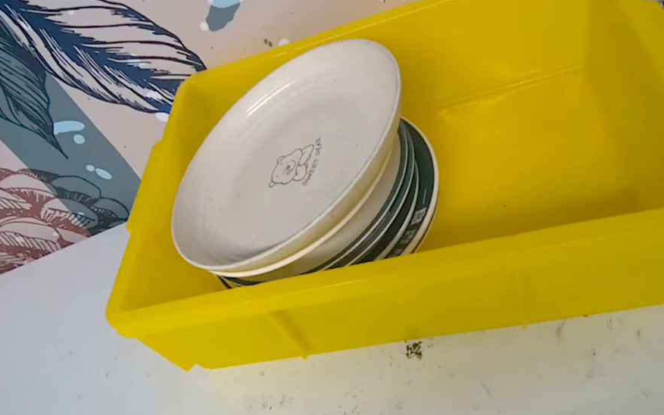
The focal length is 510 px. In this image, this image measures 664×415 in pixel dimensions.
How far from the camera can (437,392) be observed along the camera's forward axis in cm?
32.3

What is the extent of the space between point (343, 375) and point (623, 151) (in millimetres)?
253

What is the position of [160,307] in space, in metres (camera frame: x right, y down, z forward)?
(-0.105, 0.059, 0.317)

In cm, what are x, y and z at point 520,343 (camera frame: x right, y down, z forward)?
(12.2, 8.3, 32.3)

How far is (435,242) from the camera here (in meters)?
0.39

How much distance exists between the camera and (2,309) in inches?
21.10

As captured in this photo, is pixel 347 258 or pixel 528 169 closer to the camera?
pixel 347 258

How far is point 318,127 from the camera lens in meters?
0.40

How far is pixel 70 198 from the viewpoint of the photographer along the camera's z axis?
54.9 cm

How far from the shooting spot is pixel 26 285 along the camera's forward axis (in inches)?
21.47

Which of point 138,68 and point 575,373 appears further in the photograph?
point 138,68

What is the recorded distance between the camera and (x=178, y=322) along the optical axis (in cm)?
31.3

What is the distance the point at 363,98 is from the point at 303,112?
0.201 feet

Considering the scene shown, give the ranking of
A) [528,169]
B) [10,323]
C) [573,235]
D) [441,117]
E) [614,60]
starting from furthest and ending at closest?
[10,323] > [441,117] > [528,169] > [614,60] > [573,235]

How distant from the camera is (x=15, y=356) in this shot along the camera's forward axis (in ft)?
1.60

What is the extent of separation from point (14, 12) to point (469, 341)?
16.83 inches

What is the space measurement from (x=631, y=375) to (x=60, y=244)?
0.57 m

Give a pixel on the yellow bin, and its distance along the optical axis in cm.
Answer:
(528, 297), 29.4 cm
